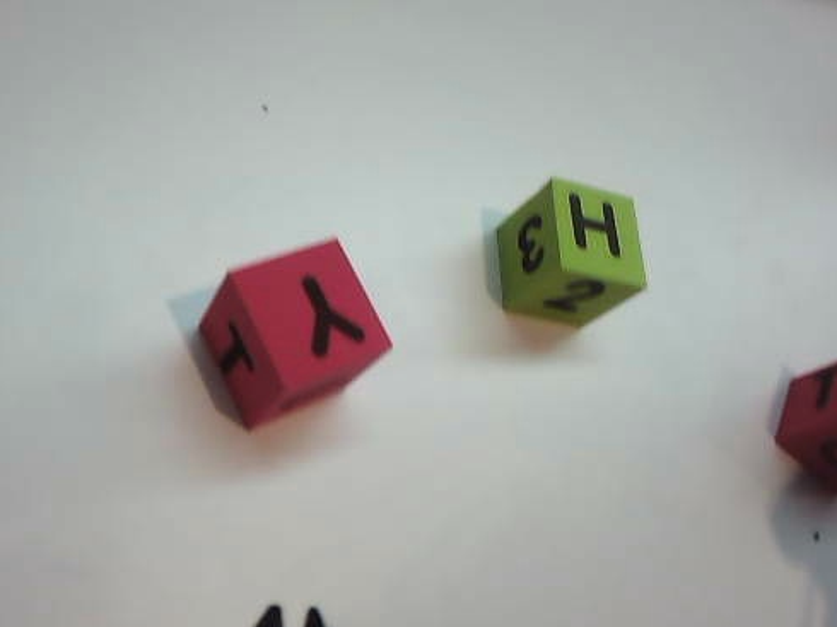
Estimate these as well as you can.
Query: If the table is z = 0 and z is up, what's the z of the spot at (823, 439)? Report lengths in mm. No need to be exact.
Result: 26
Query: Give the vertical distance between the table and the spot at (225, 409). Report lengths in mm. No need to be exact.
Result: 0
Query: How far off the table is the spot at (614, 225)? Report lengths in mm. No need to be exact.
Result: 49
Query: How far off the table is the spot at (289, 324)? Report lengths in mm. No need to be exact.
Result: 51
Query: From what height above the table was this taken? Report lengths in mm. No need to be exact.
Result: 299
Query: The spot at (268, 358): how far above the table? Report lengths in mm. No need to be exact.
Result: 49
